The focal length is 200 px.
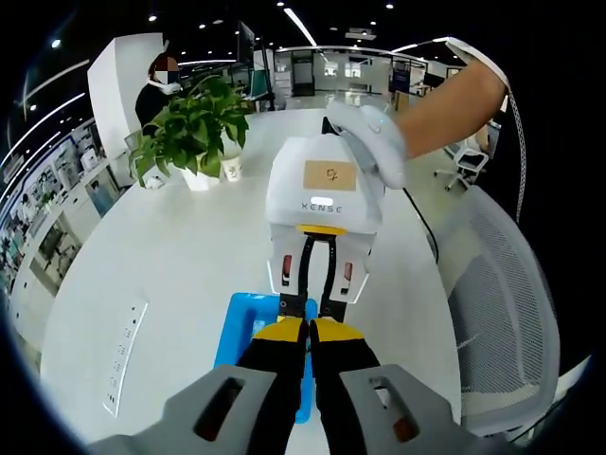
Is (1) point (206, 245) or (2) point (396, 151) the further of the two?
(1) point (206, 245)

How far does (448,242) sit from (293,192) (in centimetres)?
39.4

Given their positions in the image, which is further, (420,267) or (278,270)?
(420,267)

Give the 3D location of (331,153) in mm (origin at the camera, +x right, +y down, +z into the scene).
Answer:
(13, -38, 96)

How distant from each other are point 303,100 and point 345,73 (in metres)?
1.446

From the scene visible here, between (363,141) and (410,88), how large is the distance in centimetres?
601.4

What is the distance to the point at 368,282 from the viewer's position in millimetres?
324

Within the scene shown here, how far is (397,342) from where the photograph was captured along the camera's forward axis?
24.1 centimetres

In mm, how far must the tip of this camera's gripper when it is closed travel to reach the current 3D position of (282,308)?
53

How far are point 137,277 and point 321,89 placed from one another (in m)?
5.864

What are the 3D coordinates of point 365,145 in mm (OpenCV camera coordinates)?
(32, -45, 100)

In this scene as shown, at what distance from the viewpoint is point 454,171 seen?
6.785ft

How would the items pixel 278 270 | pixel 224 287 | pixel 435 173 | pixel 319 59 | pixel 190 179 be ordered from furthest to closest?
pixel 319 59 → pixel 435 173 → pixel 190 179 → pixel 224 287 → pixel 278 270

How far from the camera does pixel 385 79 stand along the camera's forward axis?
3983mm

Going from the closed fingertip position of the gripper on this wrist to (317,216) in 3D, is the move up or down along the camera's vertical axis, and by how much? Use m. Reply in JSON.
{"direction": "up", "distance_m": 0.064}

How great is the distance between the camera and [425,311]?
0.885 ft

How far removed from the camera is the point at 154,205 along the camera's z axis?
0.543 meters

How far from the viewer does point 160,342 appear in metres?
0.236

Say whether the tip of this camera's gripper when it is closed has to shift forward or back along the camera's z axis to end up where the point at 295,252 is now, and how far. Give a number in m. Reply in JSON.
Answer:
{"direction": "forward", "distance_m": 0.046}

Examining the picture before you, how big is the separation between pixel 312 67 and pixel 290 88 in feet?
2.924

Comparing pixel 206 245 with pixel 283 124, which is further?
pixel 283 124

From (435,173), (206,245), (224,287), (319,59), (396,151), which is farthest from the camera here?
(319,59)

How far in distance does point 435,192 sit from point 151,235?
7.283ft

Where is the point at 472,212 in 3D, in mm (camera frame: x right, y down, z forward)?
(320, -30, 286)

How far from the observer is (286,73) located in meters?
4.219

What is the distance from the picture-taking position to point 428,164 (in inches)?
86.88

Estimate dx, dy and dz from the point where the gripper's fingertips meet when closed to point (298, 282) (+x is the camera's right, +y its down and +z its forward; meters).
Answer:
(-0.010, -0.014, 0.046)
